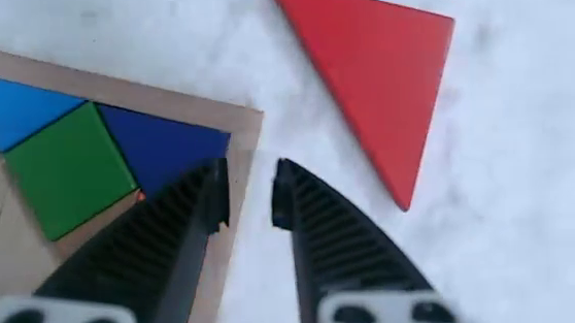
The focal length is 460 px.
For the light blue triangle @ (14, 109) versus the red triangle @ (376, 53) in the camera frame, the vertical direction is down.
Sliding the red triangle @ (376, 53) over to the dark blue triangle @ (159, 147) would move it in the image in this vertical direction: down.
To reach the dark blue triangle @ (159, 147), the red triangle @ (376, 53) would have to move horizontally in the image, toward the left.
If the robot picked up the green square, it would carry it to the red triangle @ (376, 53) by moving it to the right in the frame.
Centring the light blue triangle @ (14, 109) horizontally in the photo means moving it to the right.
The way the green square must go, vertically in the frame, to land at the light blue triangle @ (14, 109) is up.
